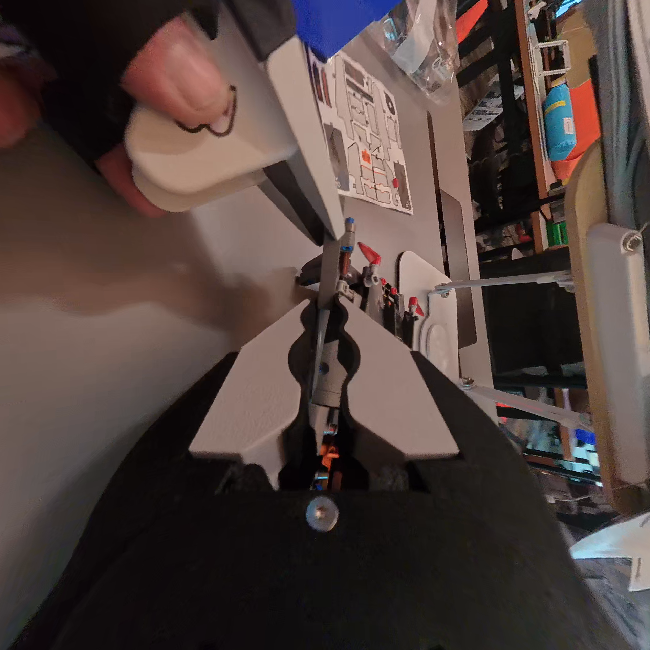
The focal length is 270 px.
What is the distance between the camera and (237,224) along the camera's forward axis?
17.8cm

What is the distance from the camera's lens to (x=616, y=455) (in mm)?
228

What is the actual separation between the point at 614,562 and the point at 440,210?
1.766ft

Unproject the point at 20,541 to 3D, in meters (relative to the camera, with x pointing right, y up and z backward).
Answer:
(-0.114, -0.081, -0.102)

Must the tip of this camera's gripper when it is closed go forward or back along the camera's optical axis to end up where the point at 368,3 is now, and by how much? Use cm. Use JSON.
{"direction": "forward", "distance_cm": 5.2}

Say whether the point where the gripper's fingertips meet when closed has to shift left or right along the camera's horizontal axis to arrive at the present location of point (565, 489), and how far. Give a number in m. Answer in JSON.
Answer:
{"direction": "right", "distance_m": 0.370}

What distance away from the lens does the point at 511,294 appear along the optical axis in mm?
984

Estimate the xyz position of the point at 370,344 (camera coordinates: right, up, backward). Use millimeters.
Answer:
(16, -7, -98)

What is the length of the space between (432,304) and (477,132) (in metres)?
3.05

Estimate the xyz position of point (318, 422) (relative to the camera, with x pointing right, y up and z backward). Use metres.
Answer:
(-0.004, -0.054, -0.152)

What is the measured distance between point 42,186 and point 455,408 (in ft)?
0.59

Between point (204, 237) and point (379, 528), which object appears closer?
point (379, 528)

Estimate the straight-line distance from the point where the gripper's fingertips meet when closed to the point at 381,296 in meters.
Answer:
0.06

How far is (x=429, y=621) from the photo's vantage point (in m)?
0.04

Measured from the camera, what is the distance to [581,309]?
0.21 meters

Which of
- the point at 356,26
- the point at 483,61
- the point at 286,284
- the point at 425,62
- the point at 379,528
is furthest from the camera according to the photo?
the point at 483,61

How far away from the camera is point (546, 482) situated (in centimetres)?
43.8

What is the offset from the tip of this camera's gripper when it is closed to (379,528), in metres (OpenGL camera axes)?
(0.009, -0.050, 0.105)

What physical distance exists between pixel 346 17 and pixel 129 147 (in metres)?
0.25

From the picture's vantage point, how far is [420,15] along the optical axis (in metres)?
0.30

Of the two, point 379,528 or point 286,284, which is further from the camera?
point 286,284

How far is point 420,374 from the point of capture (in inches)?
3.37

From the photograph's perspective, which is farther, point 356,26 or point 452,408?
point 356,26

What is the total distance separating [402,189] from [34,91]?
32.9 cm

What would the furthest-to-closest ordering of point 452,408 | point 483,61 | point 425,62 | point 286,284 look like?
point 483,61 → point 425,62 → point 286,284 → point 452,408

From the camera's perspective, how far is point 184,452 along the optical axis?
0.06 metres

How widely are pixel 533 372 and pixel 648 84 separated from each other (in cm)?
100.3
